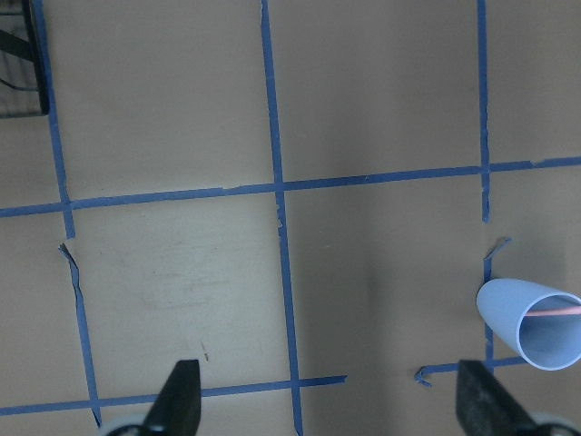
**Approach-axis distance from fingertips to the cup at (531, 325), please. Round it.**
0.31 metres

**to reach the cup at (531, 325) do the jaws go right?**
yes

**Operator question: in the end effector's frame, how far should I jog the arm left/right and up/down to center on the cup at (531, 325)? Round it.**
right by 0.26 metres; down by 0.10 metres

